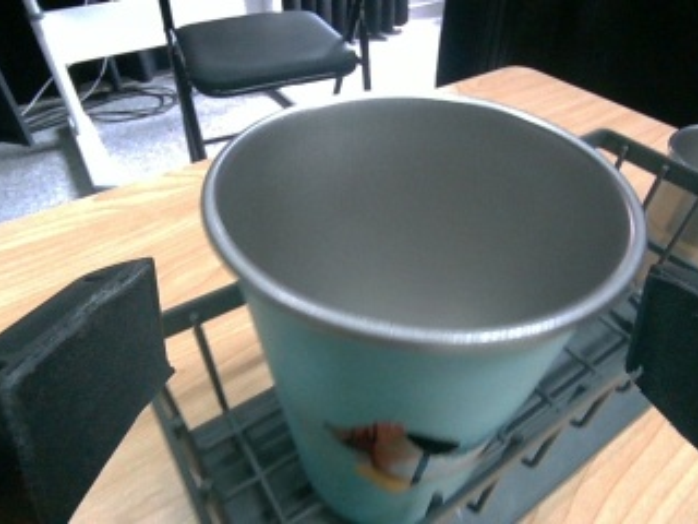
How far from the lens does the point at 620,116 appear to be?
0.46 m

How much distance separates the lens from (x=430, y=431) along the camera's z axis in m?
0.09

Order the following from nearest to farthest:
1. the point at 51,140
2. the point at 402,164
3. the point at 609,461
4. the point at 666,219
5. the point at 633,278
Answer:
the point at 633,278, the point at 402,164, the point at 609,461, the point at 666,219, the point at 51,140

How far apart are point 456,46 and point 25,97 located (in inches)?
60.69

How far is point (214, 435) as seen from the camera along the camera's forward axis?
0.19 metres

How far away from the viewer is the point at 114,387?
2.78 inches

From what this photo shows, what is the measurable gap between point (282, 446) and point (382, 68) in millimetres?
2053

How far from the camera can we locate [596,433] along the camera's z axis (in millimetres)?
208

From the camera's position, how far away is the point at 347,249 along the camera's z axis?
0.15m

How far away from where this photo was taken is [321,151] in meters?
0.13

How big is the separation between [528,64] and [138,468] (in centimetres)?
153.2

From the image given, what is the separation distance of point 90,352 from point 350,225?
0.09 meters

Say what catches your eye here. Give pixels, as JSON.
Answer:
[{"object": "dark wire basket", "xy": [217, 459]}, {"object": "teal metal cup", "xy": [413, 328]}]

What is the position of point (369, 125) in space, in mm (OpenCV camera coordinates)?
(6, -37, 128)

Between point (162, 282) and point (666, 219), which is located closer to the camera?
point (666, 219)

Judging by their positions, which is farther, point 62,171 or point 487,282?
point 62,171

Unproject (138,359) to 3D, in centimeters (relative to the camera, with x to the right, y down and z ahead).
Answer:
(-3.4, 1.6, 7.7)

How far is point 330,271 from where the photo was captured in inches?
5.78
